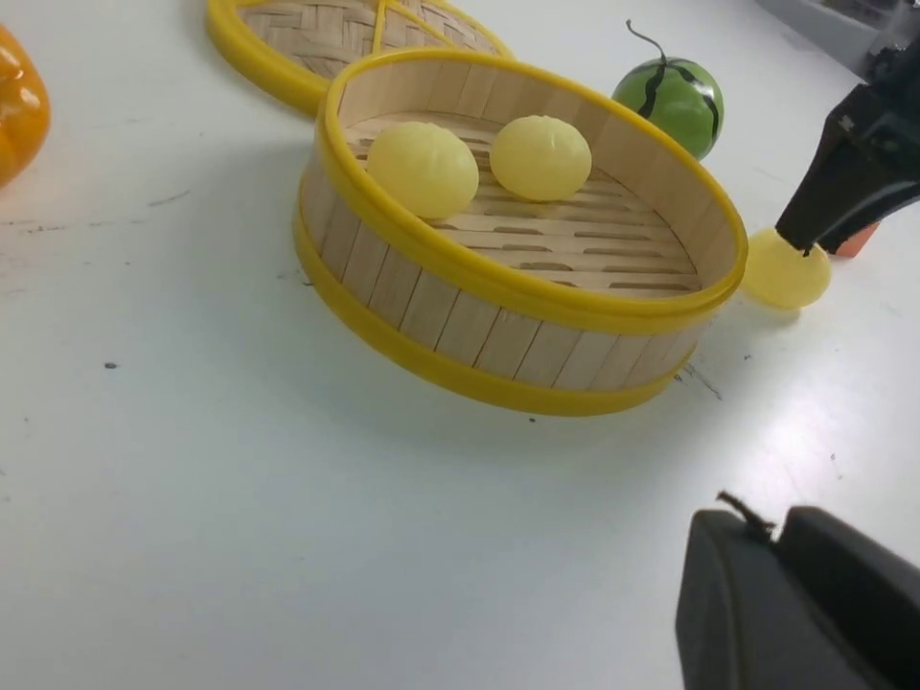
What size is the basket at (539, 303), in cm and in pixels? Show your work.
Real size ≈ 19.5 cm
Opposite edges: (314, 144), (706, 326)
Size in the image = √((706 − 314)² + (326 − 144)²) = 432 px
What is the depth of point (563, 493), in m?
0.360
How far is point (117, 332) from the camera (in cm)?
34.7
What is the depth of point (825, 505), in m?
0.409
